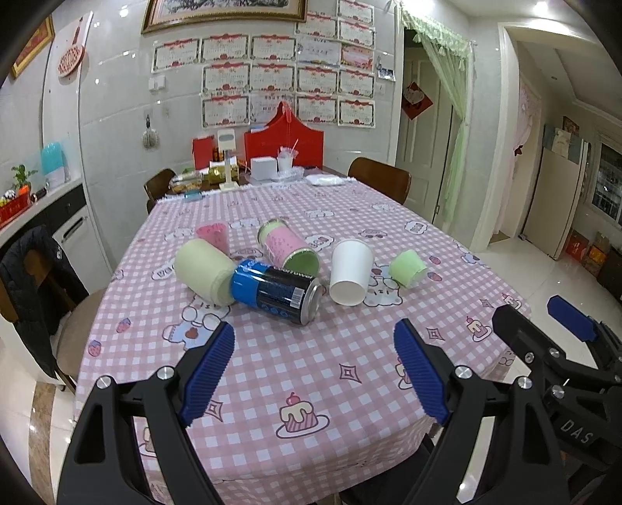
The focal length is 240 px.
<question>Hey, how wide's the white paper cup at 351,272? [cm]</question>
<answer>6.0 cm.</answer>
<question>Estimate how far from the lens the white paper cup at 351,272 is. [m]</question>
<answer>0.338 m.</answer>
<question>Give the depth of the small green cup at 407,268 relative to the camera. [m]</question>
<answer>0.370 m.</answer>
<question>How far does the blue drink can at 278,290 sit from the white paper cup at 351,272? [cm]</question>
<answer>10.8 cm.</answer>
